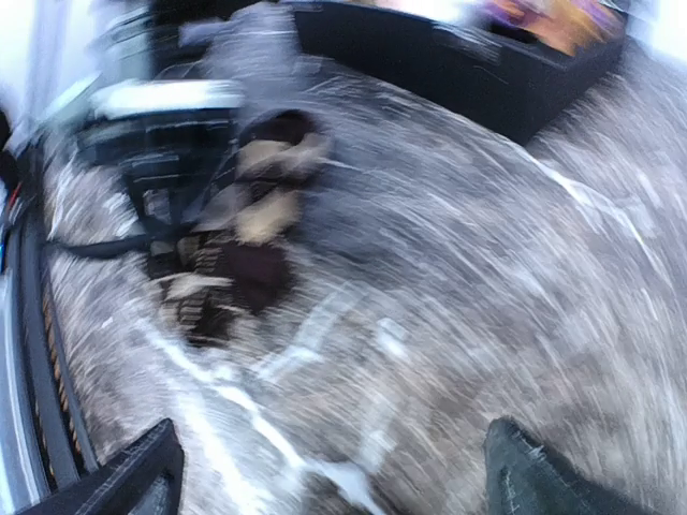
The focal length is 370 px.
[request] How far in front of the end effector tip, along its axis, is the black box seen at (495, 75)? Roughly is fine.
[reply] ~18 centimetres
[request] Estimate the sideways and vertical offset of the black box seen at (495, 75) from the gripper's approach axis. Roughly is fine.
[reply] Right by 11 centimetres and up by 11 centimetres
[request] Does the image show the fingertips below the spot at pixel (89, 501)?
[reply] No
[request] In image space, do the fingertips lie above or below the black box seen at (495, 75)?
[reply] Below
